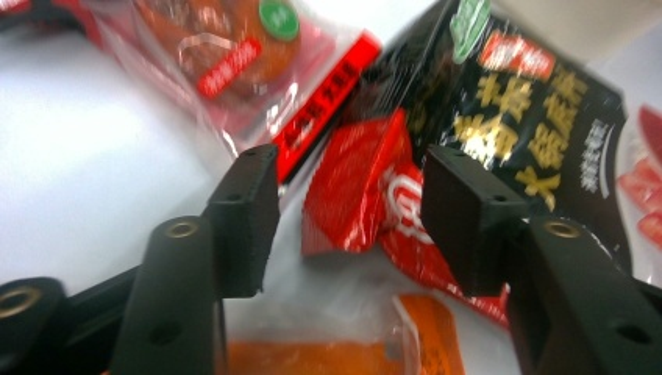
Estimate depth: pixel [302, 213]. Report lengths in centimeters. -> Maybe 12.5 centimeters.
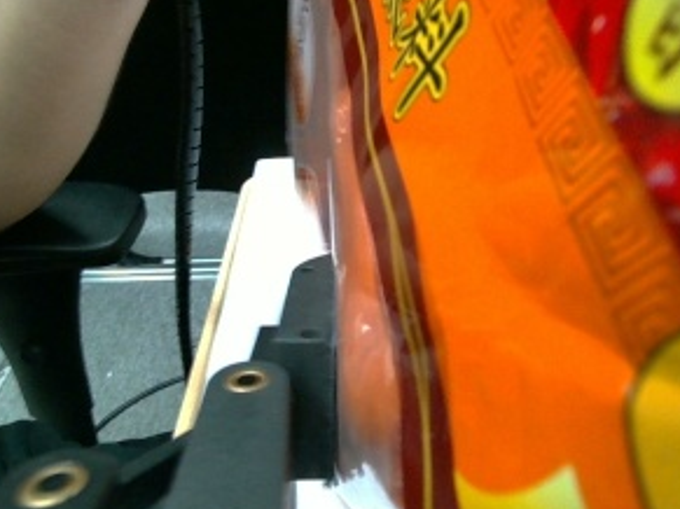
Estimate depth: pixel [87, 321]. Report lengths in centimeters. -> Maybe 122.1 centimeters.
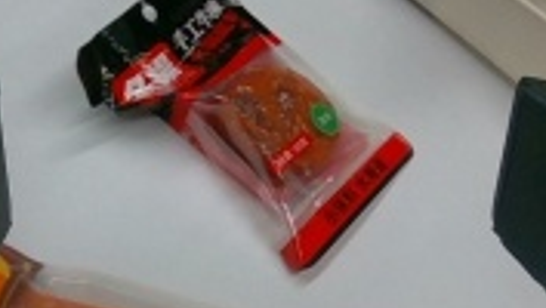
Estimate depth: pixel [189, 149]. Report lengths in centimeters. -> Maybe 31.6 centimeters.
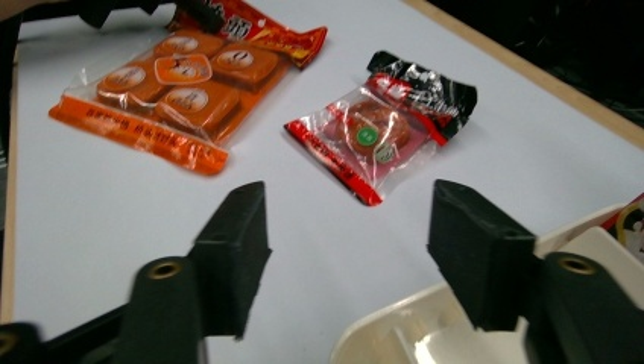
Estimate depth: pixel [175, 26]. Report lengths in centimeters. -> Maybe 40.1 centimeters.
